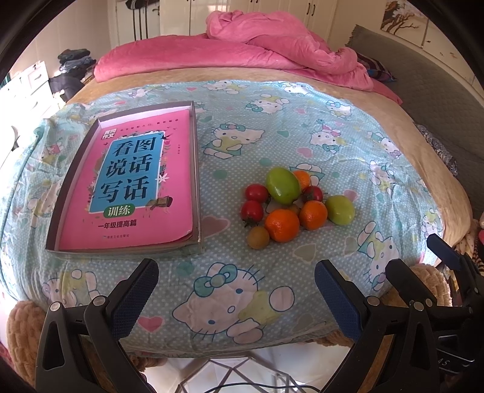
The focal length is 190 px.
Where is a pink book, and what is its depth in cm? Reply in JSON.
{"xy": [130, 184], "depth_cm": 24.0}
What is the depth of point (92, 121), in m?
0.327
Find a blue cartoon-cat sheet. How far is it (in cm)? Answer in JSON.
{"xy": [272, 136], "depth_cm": 33.7}
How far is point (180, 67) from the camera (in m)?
0.564
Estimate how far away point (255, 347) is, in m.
0.173
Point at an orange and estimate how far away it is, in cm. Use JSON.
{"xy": [313, 215], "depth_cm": 22.5}
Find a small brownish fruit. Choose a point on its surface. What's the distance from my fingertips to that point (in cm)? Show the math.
Where the fingertips would meet: at (238, 255), depth ≈ 13.1 cm
Small brownish fruit: at (258, 237), depth ≈ 21.4 cm
Ahead = object depth - fingertip depth = 21.4 - 13.1 = 8.3 cm
Right of the fingertips ≈ 2.3 cm
Down from the fingertips ≈ 0.1 cm
Distance = sqrt(ahead^2 + right^2 + down^2) = sqrt(8.3^2 + 2.3^2 + 0.1^2) = 8.6 cm
